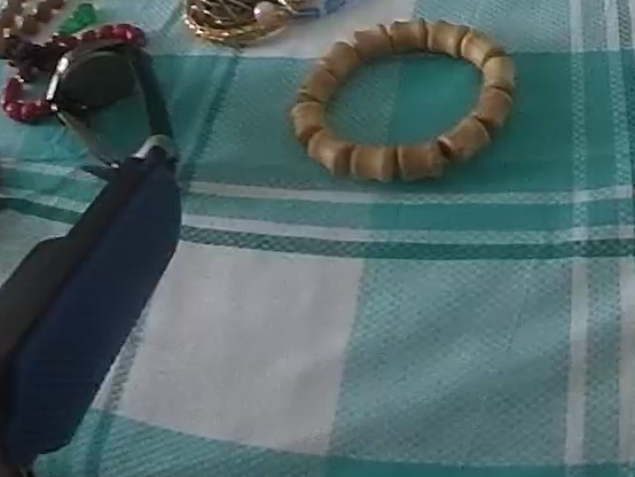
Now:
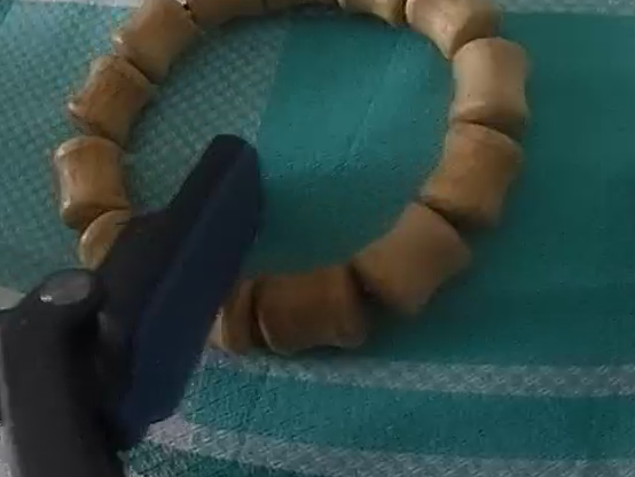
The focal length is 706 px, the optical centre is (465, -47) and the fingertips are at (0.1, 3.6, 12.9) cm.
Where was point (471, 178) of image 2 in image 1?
[491, 108]
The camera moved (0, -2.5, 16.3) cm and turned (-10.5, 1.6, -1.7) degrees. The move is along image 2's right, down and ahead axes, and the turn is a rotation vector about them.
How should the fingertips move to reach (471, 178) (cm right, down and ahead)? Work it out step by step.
Match in image 1: (491, 108)
Lens distortion: small
With the camera's turn undone = (491, 108) rotated by (10.5, -1.6, 1.7) degrees = (468, -23)
Disparity in y = -23 − 178 = -201 px
Pixels from centre = -23 − (-47) = 24 px
Depth = (focal length × move down − pixels from centre × move ahead) / disparity = (706 × (-2.5) − 24 × 16.3) / (-201) = (-1765 − 391.2) / (-201) = -2156.2 / (-201) = 10.7 cm
Right of the camera = (x − centre x) × depth / focal length = (471 − 465) × 10.7 / 706 = 0.1 cm
Down from the camera = (y − centre y) × depth / focal length = (178 − (-47)) × 10.7 / 706 = 3.4 cm
From the fingertips = (right, down, depth) − fingertips = (0.1, 3.4, 10.7) − (0.1, 3.6, 12.9) = (0.0, -0.2, -2.2) cm
Is that point where the fingertips would close? yes
